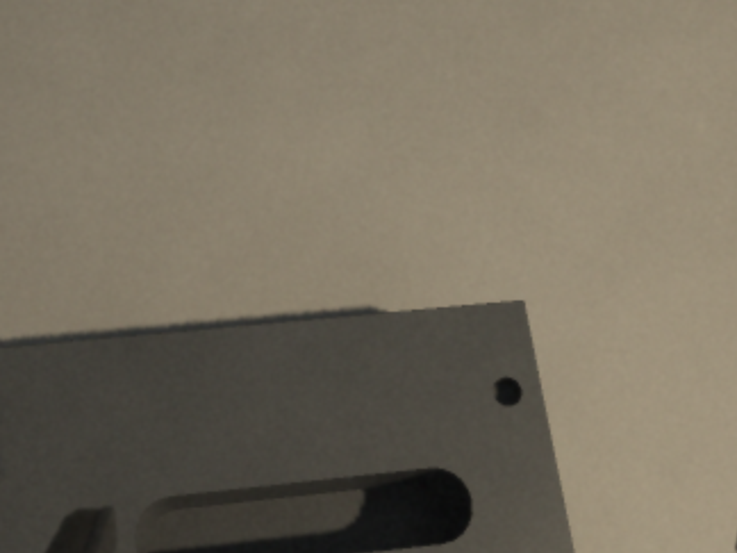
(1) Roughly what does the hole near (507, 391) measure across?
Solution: 0.8cm.
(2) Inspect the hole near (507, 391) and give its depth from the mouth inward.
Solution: 0.7cm.
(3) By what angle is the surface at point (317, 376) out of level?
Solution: 0°.
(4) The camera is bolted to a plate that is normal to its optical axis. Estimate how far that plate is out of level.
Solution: 20°.
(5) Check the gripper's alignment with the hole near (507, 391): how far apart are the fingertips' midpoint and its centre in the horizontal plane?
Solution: 6.5cm.
